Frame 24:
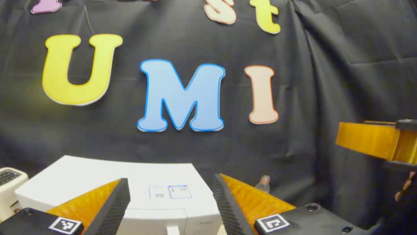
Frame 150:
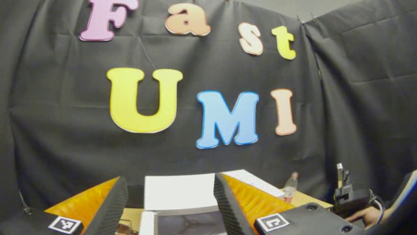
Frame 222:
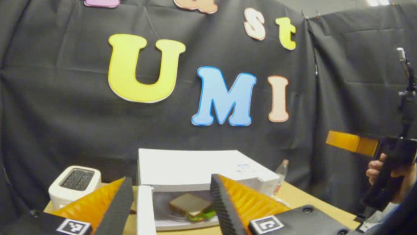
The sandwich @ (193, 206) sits 61.1 cm from the camera.
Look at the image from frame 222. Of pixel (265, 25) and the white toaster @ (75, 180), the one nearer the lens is the white toaster @ (75, 180).
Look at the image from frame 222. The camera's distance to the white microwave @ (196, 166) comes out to 56.6 cm.
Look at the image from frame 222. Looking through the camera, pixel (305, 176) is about 120.1 cm away.
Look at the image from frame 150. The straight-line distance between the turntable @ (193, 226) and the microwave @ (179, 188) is 25.9 cm.
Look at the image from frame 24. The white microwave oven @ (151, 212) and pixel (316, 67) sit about 109.9 cm from each other.
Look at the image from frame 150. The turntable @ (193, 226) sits 64.1 cm from the camera.
